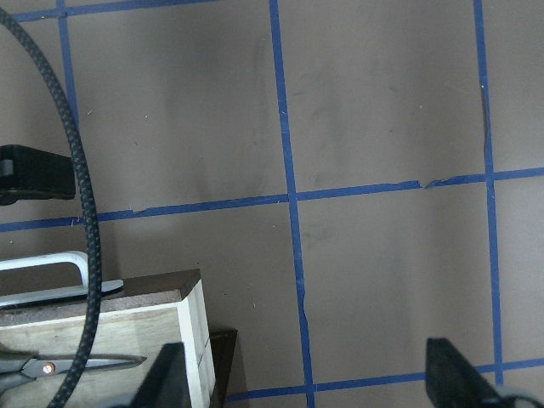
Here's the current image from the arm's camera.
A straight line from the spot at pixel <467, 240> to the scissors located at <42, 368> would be 474 mm long.
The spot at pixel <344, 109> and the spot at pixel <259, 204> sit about 151 mm from each other.
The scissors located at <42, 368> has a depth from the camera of 354 mm.
